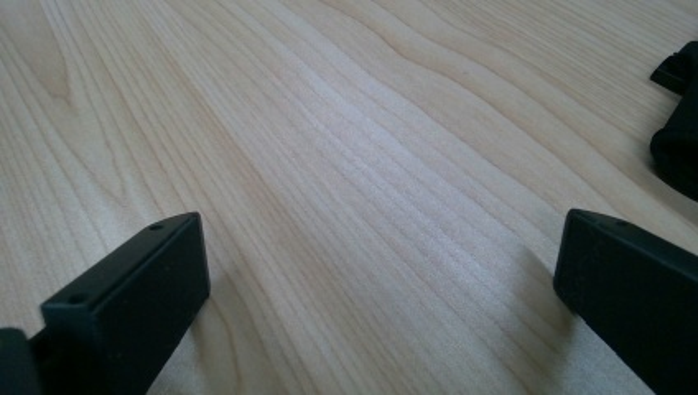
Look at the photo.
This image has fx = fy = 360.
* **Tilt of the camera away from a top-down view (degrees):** 27°
